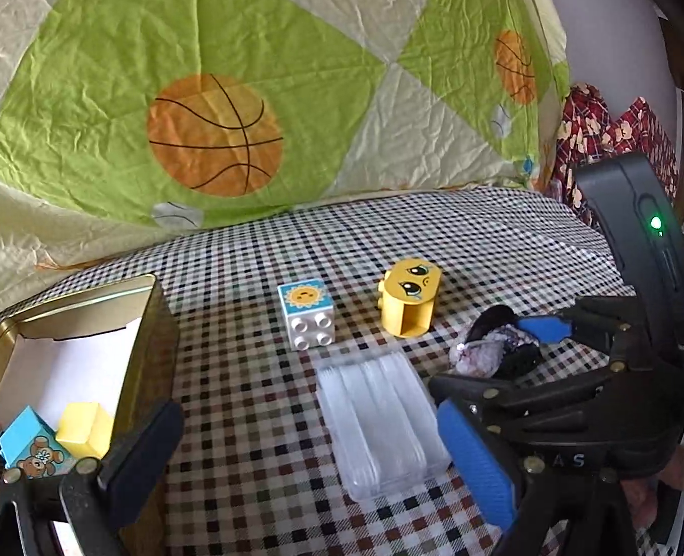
How far from pixel 124,259 is pixel 132,125 in centimeters?
Answer: 17.8 cm.
Can you tell how far pixel 404,446 is from the camera in centimeters?
Answer: 12.6 cm.
How far would I have to move to get from pixel 492,225 to pixel 515,142 in a straight line in centimeters?
Answer: 26.2 cm.
